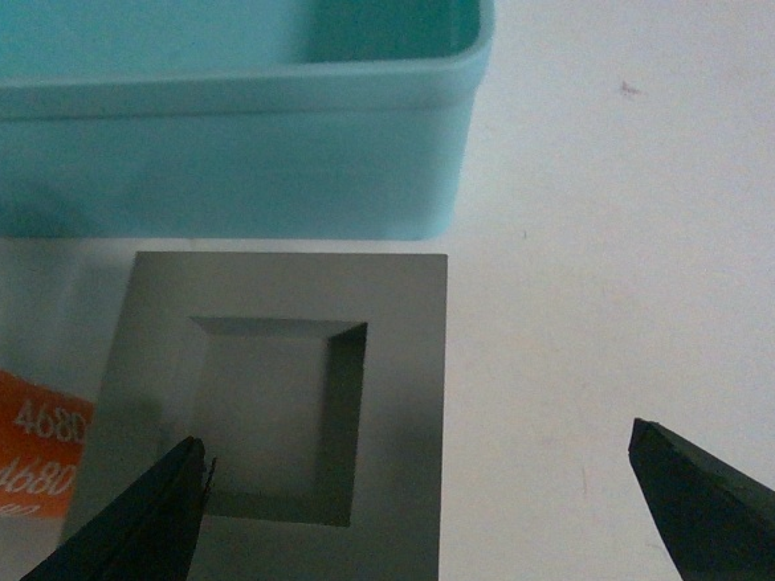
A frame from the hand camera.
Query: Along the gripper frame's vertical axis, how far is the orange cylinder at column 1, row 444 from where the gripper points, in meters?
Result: Down by 0.034 m
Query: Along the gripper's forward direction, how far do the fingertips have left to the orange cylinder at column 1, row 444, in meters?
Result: About 0.035 m
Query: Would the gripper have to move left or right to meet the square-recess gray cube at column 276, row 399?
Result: Left
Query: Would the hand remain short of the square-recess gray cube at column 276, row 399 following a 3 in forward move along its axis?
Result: No
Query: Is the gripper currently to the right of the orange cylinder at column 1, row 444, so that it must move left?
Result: Yes
